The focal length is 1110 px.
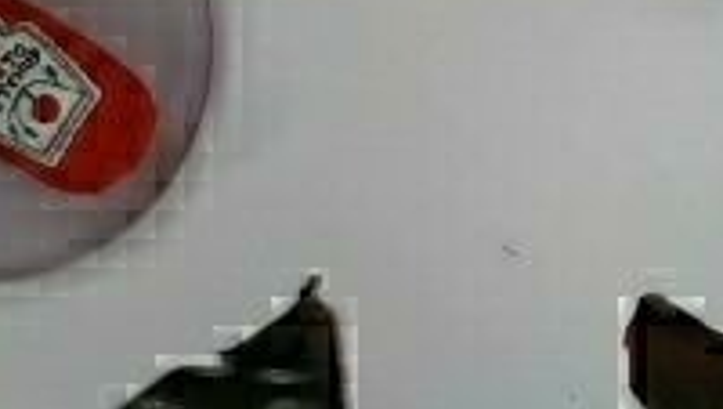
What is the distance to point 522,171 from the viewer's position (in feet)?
1.954

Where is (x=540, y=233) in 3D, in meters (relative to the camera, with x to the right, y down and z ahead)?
(0.094, 0.015, 0.597)

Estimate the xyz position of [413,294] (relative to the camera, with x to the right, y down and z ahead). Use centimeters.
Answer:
(2.7, 4.7, 59.1)

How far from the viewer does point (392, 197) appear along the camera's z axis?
58.8cm

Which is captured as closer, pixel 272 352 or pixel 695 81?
pixel 272 352

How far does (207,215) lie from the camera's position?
578 mm

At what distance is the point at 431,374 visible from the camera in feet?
1.946

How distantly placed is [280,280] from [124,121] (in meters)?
0.120

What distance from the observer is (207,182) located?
0.577 meters

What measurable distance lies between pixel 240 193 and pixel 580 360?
19.8cm

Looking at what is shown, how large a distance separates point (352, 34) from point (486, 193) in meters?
0.109

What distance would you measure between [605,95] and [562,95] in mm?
23

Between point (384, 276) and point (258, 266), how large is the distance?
67mm

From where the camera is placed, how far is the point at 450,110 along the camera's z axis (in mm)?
591

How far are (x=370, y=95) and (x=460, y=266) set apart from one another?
101 millimetres

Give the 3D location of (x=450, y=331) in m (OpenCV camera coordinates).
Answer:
(0.046, 0.066, 0.594)

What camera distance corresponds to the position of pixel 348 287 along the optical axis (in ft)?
1.926

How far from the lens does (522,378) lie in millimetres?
598

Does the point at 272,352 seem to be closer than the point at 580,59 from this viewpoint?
Yes

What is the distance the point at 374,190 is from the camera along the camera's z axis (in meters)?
0.587
